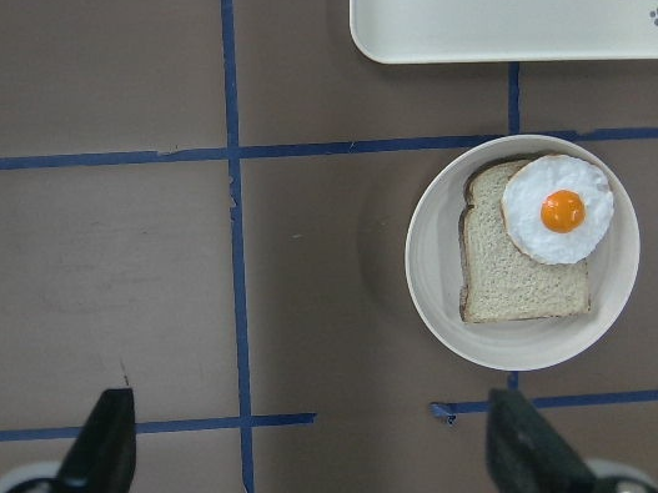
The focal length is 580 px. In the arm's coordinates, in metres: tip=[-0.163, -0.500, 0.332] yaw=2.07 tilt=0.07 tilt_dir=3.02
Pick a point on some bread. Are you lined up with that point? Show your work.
Bread: at (506, 286)
Where the gripper would land: (264, 240)
Error right in the image ≈ 0.202 m
Error up in the image ≈ -0.043 m
Image right, in the arm's axes = (cos(yaw), sin(yaw)) = (cos(2.07), sin(2.07)) = (-0.479, 0.878)
Image up, in the arm's axes = (-sin(yaw), cos(yaw)) = (-0.878, -0.479)
Move = error right × image right + error up × image up = 0.202 × (-0.479, 0.878) + (-0.043) × (-0.878, -0.479) = (-0.059, 0.198) m
Goal = tip + move = (-0.163, -0.500) + (-0.059, 0.198) = (-0.222, -0.302) m
Distance to move = √((-0.059)² + 0.198²) = 0.207 m
Lined up (within 0.02 m)? 0.207 ≥ 0.02, so no
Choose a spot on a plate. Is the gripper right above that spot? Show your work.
Plate: at (542, 342)
Where the gripper would land: (264, 240)
Error right in the image ≈ 0.238 m
Error up in the image ≈ -0.094 m
Image right, in the arm's axes = (cos(yaw), sin(yaw)) = (cos(2.07), sin(2.07)) = (-0.479, 0.878)
Image up, in the arm's axes = (-sin(yaw), cos(yaw)) = (-0.878, -0.479)
Move = error right × image right + error up × image up = 0.238 × (-0.479, 0.878) + (-0.094) × (-0.878, -0.479) = (-0.031, 0.254) m
Goal = tip + move = (-0.163, -0.500) + (-0.031, 0.254) = (-0.194, -0.246) m
Distance to move = √((-0.031)² + 0.254²) = 0.256 m
Lined up (within 0.02 m)? 0.256 ≥ 0.02, so no
